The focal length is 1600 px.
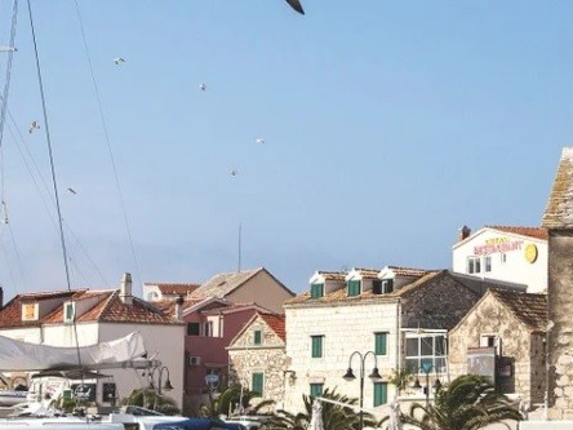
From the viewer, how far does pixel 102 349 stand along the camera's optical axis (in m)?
46.2

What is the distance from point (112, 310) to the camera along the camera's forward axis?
72.5 m

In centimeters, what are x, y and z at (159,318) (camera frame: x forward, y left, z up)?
(7347, 571, -468)

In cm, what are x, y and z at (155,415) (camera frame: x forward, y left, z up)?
(4528, 363, -559)

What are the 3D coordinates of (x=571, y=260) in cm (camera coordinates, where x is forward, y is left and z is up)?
(4078, -731, -116)

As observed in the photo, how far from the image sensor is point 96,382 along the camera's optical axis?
5904 centimetres

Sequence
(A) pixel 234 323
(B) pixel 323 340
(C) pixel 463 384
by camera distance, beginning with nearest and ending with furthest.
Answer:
1. (C) pixel 463 384
2. (B) pixel 323 340
3. (A) pixel 234 323

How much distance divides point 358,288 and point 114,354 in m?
16.6

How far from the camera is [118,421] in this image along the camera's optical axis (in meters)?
42.2

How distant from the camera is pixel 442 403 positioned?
4591 centimetres

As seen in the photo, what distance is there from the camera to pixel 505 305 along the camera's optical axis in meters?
52.9

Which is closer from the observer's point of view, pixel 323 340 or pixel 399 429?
pixel 399 429

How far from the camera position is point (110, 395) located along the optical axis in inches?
2687

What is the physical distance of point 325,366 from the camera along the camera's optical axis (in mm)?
61225

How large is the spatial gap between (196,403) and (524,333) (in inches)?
988

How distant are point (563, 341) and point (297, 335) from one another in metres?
23.2

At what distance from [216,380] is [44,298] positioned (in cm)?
1051

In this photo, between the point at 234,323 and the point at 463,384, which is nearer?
the point at 463,384

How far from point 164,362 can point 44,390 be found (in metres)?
22.4

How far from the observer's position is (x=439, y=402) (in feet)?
151

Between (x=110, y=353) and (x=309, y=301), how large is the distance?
1753cm

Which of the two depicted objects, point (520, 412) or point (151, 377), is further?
point (151, 377)

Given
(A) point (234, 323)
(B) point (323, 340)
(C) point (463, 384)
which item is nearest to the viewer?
(C) point (463, 384)
